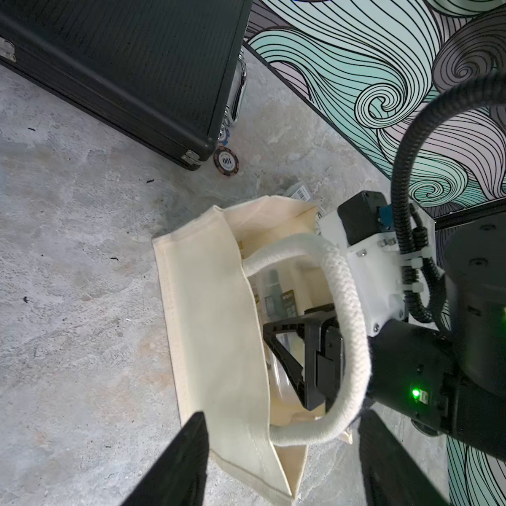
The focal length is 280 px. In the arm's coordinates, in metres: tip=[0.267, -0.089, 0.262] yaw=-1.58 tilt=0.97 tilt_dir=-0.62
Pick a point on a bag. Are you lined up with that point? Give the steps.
Bag: pixel (208, 307)
Spot straight below the gripper: (122, 369)
Error right in the image ≈ 0.052 m
Error up in the image ≈ 0.054 m
Image right, in the arm's axes = (cos(yaw), sin(yaw)) = (cos(-1.58), sin(-1.58)) = (-0.009, -1.000)
Image up, in the arm's axes = (-sin(yaw), cos(yaw)) = (1.000, -0.009)
Move = error right × image right + error up × image up = 0.052 × (-0.009, -1.000) + 0.054 × (1.000, -0.009) = (0.054, -0.052) m
Goal = tip + move = (0.267, -0.089) + (0.054, -0.052) = (0.321, -0.141) m
Length of the move = √(0.054² + (-0.052)²) = 0.075 m
Lined up (within 0.02 m)? 0.075 ≥ 0.02, so no
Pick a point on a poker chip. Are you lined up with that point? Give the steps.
Poker chip: pixel (227, 161)
Spot straight below the gripper: (122, 369)
Error right in the image ≈ 0.103 m
Error up in the image ≈ 0.265 m
Image right, in the arm's axes = (cos(yaw), sin(yaw)) = (cos(-1.58), sin(-1.58)) = (-0.009, -1.000)
Image up, in the arm's axes = (-sin(yaw), cos(yaw)) = (1.000, -0.009)
Move = error right × image right + error up × image up = 0.103 × (-0.009, -1.000) + 0.265 × (1.000, -0.009) = (0.264, -0.105) m
Goal = tip + move = (0.267, -0.089) + (0.264, -0.105) = (0.531, -0.194) m
Length of the move = √(0.264² + (-0.105)²) = 0.284 m
Lined up (within 0.02 m)? 0.284 ≥ 0.02, so no
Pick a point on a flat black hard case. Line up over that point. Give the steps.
Flat black hard case: pixel (129, 65)
Spot straight below the gripper: (122, 369)
Error right in the image ≈ -0.043 m (measured parallel to the ground, though from here the point appears right of the landing spot)
Error up in the image ≈ 0.280 m
Image right, in the arm's axes = (cos(yaw), sin(yaw)) = (cos(-1.58), sin(-1.58)) = (-0.009, -1.000)
Image up, in the arm's axes = (-sin(yaw), cos(yaw)) = (1.000, -0.009)
Move = error right × image right + error up × image up = -0.043 × (-0.009, -1.000) + 0.280 × (1.000, -0.009) = (0.280, 0.040) m
Goal = tip + move = (0.267, -0.089) + (0.280, 0.040) = (0.547, -0.049) m
Length of the move = √(0.280² + 0.040²) = 0.283 m
Lined up to begin with (within 0.02 m)? 0.283 ≥ 0.02, so no
